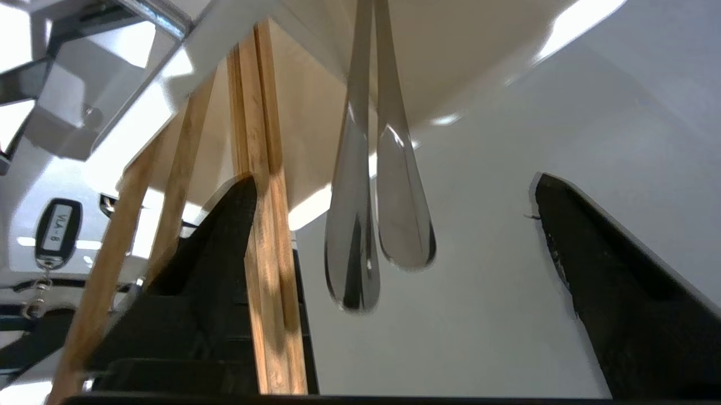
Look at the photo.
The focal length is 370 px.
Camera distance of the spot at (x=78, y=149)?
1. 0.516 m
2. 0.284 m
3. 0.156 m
1.

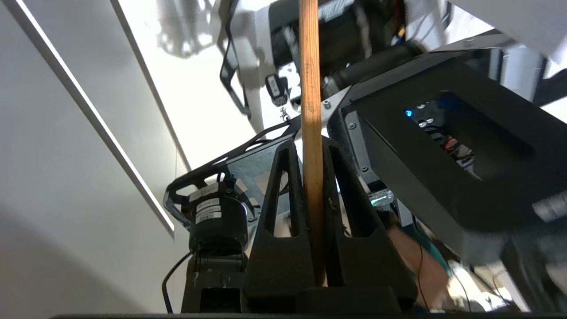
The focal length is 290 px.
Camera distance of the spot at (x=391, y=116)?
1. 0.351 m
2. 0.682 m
1.

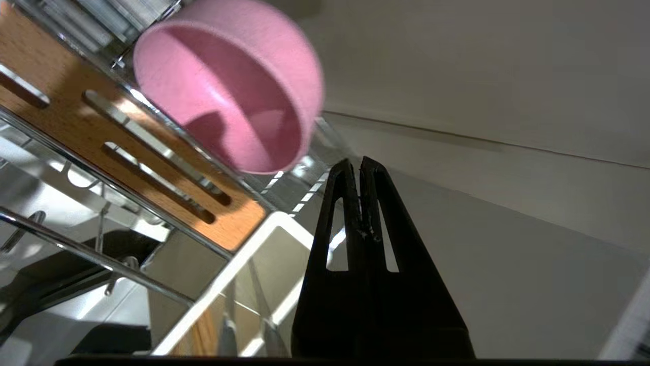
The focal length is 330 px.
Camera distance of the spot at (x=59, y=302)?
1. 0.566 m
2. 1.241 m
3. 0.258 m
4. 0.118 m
1.

